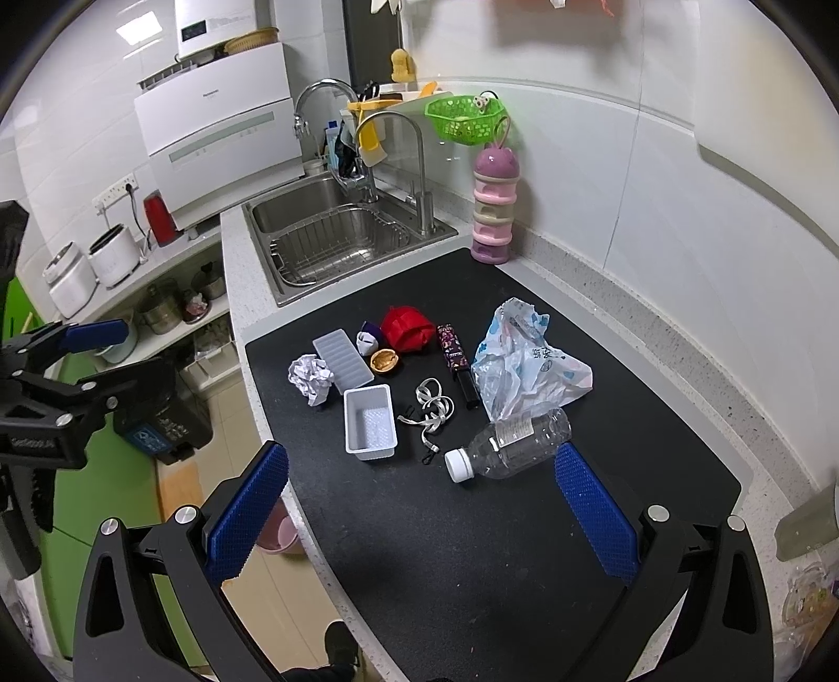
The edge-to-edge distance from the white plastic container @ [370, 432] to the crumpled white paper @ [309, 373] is 0.023 m.
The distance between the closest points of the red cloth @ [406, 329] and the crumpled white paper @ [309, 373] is 0.087 m.
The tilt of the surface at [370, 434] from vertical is 89 deg.
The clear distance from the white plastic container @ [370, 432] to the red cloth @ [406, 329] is 0.066 m.
